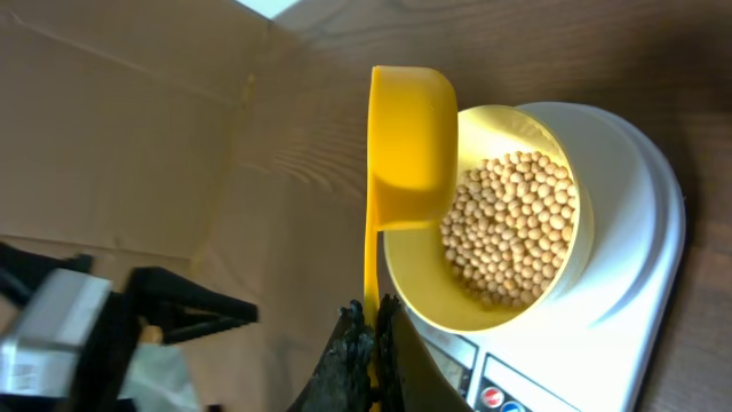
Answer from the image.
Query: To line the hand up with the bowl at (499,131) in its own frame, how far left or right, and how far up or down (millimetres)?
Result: Aligning the claw with the bowl at (499,131) in gripper coordinates takes 73 mm right and 24 mm up.
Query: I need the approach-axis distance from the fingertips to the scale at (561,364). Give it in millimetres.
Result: In the pointing direction, the distance still to close between the jaws and the scale at (561,364) is 71 mm.
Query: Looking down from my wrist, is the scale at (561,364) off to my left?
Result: No
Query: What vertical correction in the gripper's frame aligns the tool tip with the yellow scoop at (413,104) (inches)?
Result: In the gripper's own frame, the vertical correction needed to align with the yellow scoop at (413,104) is 2.0 in up.
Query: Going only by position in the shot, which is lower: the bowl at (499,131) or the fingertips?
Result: The fingertips are lower in the shot.
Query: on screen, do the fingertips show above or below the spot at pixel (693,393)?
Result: The fingertips appear above the spot at pixel (693,393) in the image.
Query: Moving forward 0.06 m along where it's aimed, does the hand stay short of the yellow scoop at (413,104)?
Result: No
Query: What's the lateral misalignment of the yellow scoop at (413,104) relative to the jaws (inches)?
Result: The left/right displacement of the yellow scoop at (413,104) relative to the tool tip is 0.6 in right.
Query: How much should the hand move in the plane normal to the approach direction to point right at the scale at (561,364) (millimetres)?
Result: The sideways and vertical offset from the gripper's axis to the scale at (561,364) is 105 mm right and 88 mm down.
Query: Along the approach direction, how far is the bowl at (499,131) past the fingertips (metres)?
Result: The axial distance from the jaws to the bowl at (499,131) is 0.128 m.
